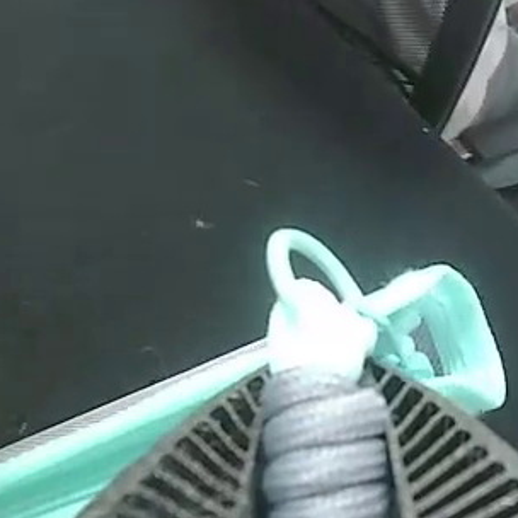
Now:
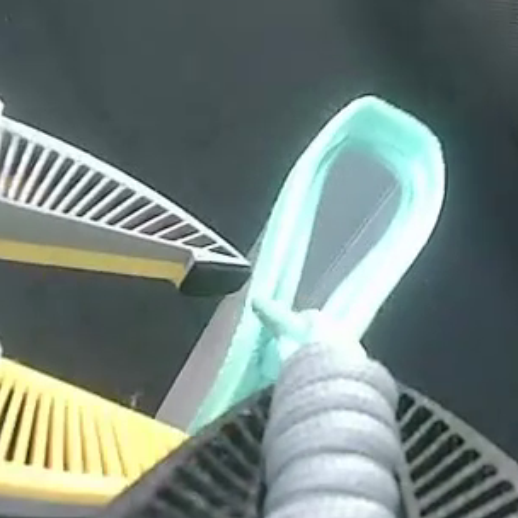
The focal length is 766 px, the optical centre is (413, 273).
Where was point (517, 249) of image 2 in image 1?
[346, 128]
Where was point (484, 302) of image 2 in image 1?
[320, 193]
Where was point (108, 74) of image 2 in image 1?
out of view
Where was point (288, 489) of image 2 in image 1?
moved
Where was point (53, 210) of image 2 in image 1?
out of view
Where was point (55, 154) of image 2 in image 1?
out of view
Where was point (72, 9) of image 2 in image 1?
out of view
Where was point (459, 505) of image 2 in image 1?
on the gripper
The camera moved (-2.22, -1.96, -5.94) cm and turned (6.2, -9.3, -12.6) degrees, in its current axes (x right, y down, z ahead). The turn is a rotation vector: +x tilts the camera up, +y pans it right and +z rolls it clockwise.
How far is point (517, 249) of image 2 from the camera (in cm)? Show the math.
Match in image 1: (346, 128)
Lens distortion: small
With the camera's turn undone = (346, 128) rotated by (-6.2, 9.3, 12.6) degrees = (494, 214)
Parallax in y = 214 - 249 = -35 px
Pixels from centre = 214 - 273 = -59 px
Depth = (focal length × move down - pixels from centre × move ahead) / parallax = (766 × (-1.96) - (-59) × (-5.94)) / (-35) = (-1501.36 - 350.46) / (-35) = -1851.82 / (-35) = 52.9 cm
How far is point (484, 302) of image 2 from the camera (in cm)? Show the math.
Match in image 1: (320, 193)
Lens distortion: small
With the camera's turn undone = (320, 193) rotated by (-6.2, 9.3, 12.6) degrees = (455, 271)
Parallax in y = 271 - 302 = -31 px
Pixels from centre = 271 - 273 = -2 px
Depth = (focal length × move down - pixels from centre × move ahead) / parallax = (766 × (-1.96) - (-2) × (-5.94)) / (-31) = (-1501.36 - 11.88) / (-31) = -1513.24 / (-31) = 48.8 cm
